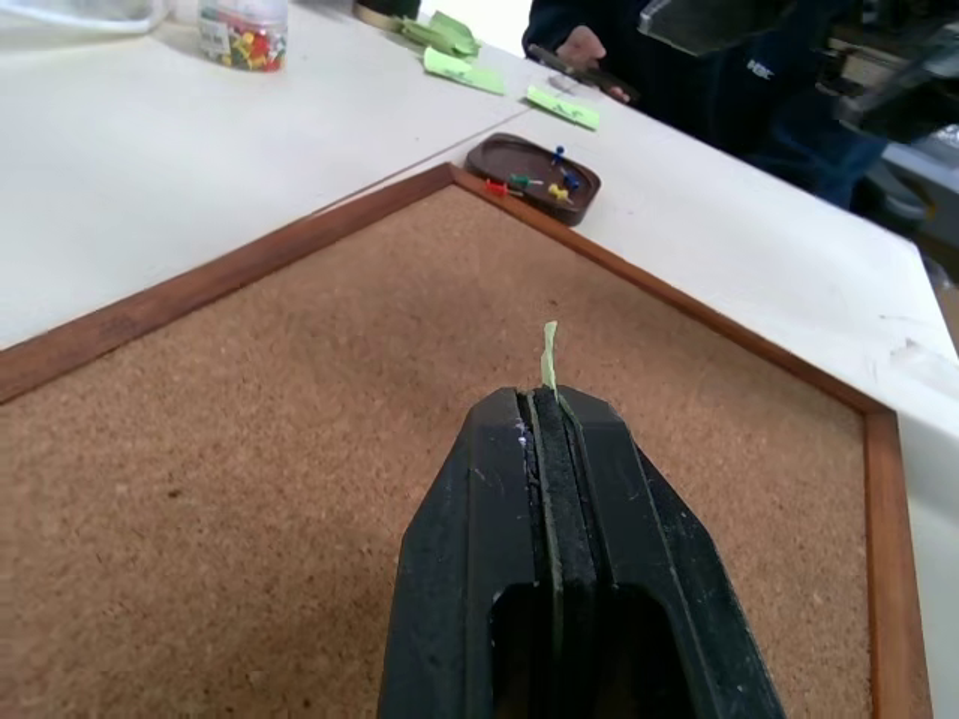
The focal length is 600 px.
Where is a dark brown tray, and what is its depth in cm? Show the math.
Position in the image: (534, 171)
Opposite edges: (479, 143), (592, 201)
Apparent span = sqrt((592 - 479)^2 + (201 - 143)^2) = 127 px
Actual span: about 9.3 cm
Distance from the camera = focal length * actual span / apparent span = 600 * 9.3 / 127 = 43.9 cm
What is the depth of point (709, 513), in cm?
21.9
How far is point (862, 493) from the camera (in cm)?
25.8
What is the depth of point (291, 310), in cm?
23.3
